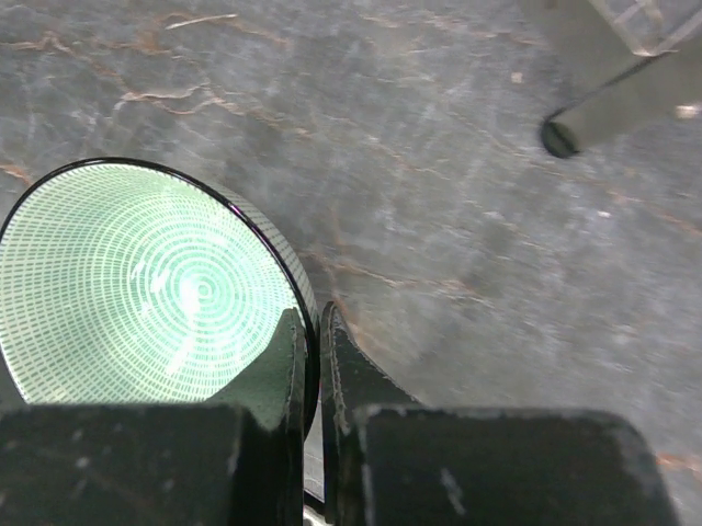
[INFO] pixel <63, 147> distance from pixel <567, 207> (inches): 9.7
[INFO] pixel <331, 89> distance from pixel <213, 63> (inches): 2.3
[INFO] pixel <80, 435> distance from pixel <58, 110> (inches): 9.3
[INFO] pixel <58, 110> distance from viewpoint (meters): 0.217
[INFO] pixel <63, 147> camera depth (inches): 8.5
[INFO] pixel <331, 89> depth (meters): 0.229
